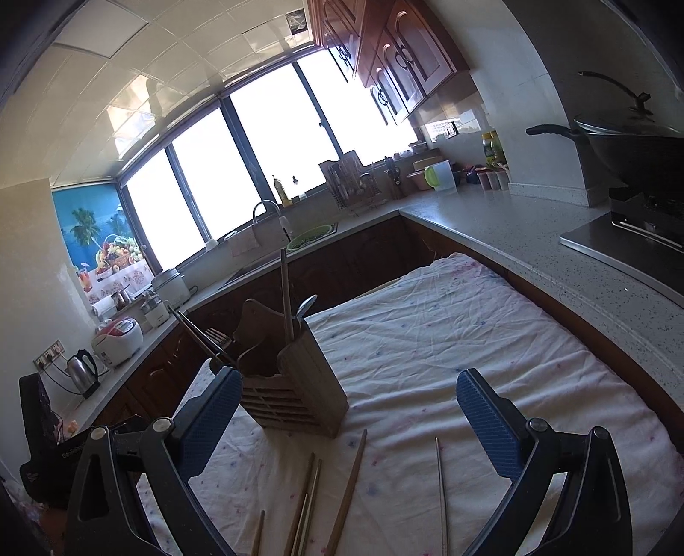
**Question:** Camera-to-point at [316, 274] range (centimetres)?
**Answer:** 139.4 centimeters.

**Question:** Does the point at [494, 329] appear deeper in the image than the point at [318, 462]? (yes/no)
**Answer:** Yes.

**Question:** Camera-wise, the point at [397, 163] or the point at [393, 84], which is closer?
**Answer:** The point at [393, 84].

